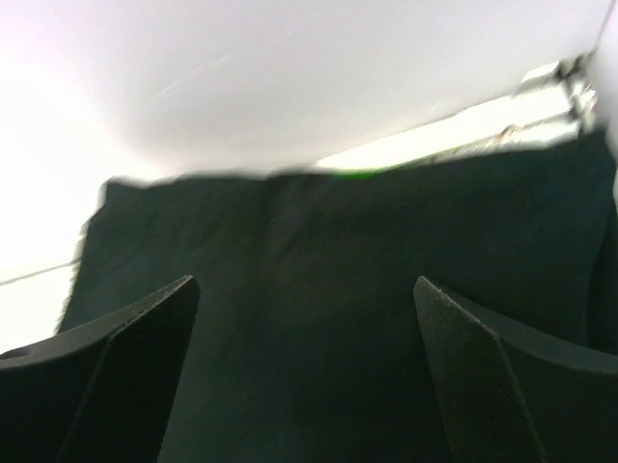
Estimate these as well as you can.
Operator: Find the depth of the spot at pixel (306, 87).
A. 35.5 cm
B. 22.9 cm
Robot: B
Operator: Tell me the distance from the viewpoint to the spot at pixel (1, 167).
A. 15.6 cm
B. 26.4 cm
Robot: B
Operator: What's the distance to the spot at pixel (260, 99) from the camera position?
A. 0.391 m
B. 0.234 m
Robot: B
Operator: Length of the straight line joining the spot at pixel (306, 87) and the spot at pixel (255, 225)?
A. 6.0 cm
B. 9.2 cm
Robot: B
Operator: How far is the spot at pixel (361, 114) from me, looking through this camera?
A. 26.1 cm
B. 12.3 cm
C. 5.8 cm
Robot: A
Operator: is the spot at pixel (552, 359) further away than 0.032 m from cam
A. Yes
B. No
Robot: A
